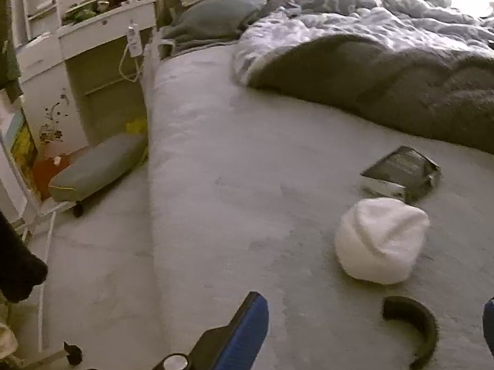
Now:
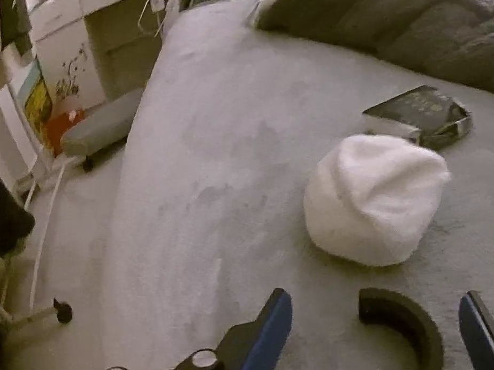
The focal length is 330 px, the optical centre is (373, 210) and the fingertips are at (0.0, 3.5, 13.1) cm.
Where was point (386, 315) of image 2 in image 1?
[400, 313]
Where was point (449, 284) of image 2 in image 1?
[437, 292]
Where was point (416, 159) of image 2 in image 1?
[409, 215]
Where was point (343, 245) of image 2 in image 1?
[367, 273]
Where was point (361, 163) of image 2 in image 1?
[375, 221]
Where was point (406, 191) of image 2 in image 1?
[404, 235]
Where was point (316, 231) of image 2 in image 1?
[347, 265]
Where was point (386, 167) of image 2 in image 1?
[391, 222]
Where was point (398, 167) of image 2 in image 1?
[398, 221]
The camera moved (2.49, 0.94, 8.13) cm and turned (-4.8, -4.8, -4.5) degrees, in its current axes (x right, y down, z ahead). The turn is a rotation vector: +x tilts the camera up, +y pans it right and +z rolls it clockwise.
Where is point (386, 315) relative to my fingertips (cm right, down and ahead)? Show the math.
Match in image 1: (400, 313)
Lens distortion: small
Without the rotation = (400, 313) rotated by (4.8, 4.8, 4.5) degrees = (420, 287)
Shift in x = 420 - 386 = 34 px
Pixels from centre = 420 - 373 = 47 px
Depth = (focal length · move right - pixels from centre · move ahead) / shift = (330 · 2.49 - 47 · 8.13) / 34 = (821.7 - 382.11) / 34 = 439.59 / 34 = 12.9 cm
Right of the camera ≈ 0.5 cm
Down from the camera ≈ 4.3 cm
From the fingertips = (right, down, depth) - fingertips = (0.5, 4.3, 12.9) - (0.0, 3.5, 13.1) = (0.5, 0.8, -0.2) cm
Would closing now pinch that exact spot? yes
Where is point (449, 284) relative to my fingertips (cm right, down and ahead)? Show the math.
Match in image 1: (437, 292)
Lens distortion: too large to triangulate
Depth ≈ 14.4 cm
Right of the camera ≈ 3.4 cm
Down from the camera ≈ 3.4 cm
From the fingertips = (right, down, depth) - fingertips = (3.4, 3.4, 14.4) - (0.0, 3.5, 13.1) = (3.4, -0.1, 1.3) cm
Would closing now pinch that exact spot? maybe
